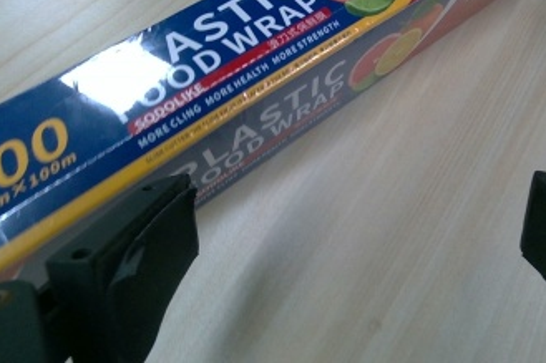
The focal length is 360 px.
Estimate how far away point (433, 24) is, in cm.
17.9
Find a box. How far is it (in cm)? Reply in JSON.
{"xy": [193, 100], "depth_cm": 11.9}
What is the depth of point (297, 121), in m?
0.162
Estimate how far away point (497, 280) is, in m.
0.161
